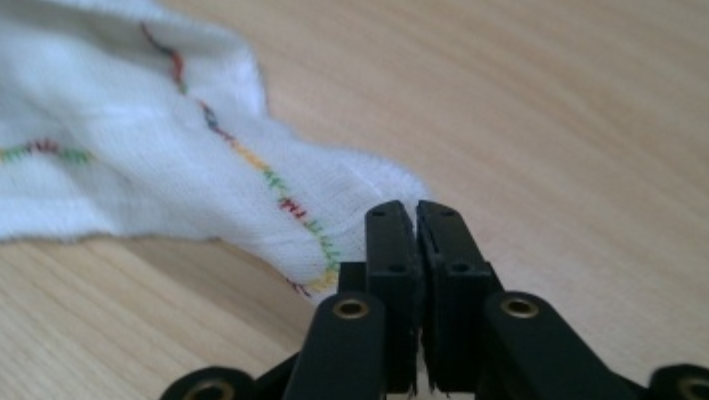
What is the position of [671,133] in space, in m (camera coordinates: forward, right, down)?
(0.174, 0.132, -0.028)

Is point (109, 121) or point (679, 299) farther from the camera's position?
point (679, 299)

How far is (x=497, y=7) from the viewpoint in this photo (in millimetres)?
205

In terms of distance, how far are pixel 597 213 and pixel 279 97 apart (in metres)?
0.13

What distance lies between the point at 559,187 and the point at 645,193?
0.03 m

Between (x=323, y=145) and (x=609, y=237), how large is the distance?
106mm

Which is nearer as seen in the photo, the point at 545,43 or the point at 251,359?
the point at 251,359

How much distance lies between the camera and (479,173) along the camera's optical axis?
15.8 cm

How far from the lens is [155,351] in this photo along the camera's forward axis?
0.12 meters

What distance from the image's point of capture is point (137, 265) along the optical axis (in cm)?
13.4

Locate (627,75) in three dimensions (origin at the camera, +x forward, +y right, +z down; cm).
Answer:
(18.9, 12.2, -5.6)

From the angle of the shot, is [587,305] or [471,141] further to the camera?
[471,141]

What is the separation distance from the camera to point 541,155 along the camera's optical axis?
0.537 feet

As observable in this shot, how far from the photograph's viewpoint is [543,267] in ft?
0.46

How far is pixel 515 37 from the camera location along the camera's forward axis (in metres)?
0.20

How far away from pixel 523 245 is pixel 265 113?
0.10m

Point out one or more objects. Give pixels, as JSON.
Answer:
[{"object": "cloth", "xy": [101, 167]}]

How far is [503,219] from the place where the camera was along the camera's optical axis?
0.15 meters
